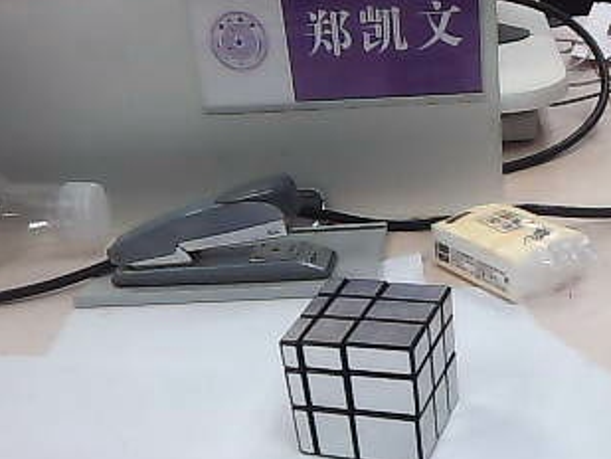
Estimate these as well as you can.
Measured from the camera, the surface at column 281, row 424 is 41 centimeters away.
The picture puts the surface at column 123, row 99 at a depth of 61 centimeters.
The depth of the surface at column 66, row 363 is 49 centimeters.
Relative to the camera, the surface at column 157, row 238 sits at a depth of 55 centimeters.
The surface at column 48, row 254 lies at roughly 62 centimeters from the camera.
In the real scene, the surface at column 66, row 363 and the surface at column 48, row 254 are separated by 15 centimeters, point to point.
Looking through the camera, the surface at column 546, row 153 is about 68 centimeters away.
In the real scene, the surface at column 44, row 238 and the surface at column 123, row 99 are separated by 11 centimeters, point to point.
